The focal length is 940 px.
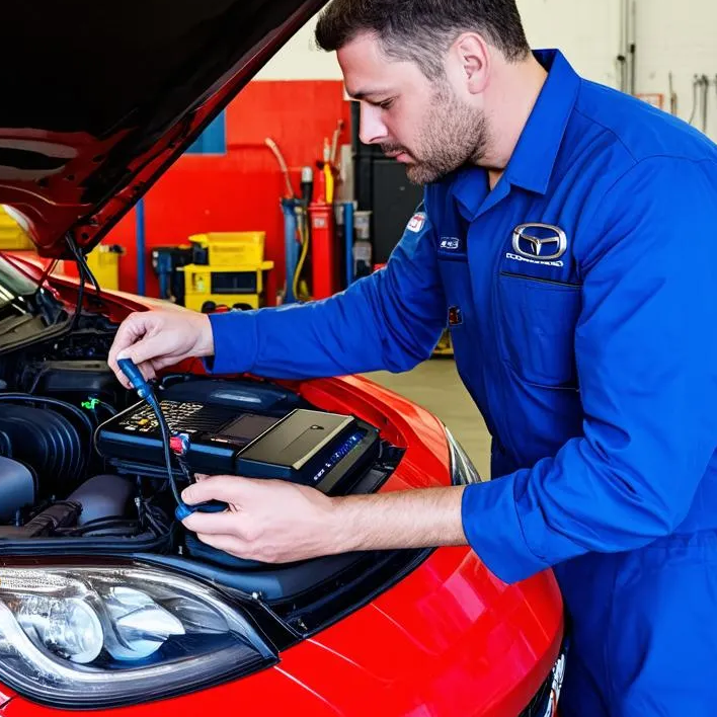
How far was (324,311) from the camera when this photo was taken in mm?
1782

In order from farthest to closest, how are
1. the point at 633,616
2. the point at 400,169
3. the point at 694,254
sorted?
the point at 400,169, the point at 633,616, the point at 694,254

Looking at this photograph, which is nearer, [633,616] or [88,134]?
[633,616]

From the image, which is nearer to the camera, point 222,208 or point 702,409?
point 702,409

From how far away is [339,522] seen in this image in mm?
1138

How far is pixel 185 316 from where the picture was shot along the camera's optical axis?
5.67 ft

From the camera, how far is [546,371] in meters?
1.26

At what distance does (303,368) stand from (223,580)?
0.67 metres

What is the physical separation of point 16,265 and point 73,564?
4.64ft

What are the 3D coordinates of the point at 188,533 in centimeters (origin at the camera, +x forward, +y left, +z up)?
(124, 22, -23)

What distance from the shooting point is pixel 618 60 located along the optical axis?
7.17m

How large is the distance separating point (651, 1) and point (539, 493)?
6.99 m

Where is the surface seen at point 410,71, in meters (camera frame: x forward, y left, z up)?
(1.17, -0.07, 0.37)

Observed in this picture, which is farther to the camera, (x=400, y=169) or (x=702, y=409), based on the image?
(x=400, y=169)

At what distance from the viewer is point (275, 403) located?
5.79 ft

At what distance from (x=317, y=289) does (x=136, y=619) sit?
5756mm

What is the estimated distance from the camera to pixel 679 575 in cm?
124

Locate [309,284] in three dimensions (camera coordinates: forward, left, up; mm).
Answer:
(7243, 381, 578)

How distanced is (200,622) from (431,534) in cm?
29

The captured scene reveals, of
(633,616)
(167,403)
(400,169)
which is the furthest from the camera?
(400,169)

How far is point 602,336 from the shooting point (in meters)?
1.08

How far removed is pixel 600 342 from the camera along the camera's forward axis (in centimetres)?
108

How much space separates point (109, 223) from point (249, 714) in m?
1.24
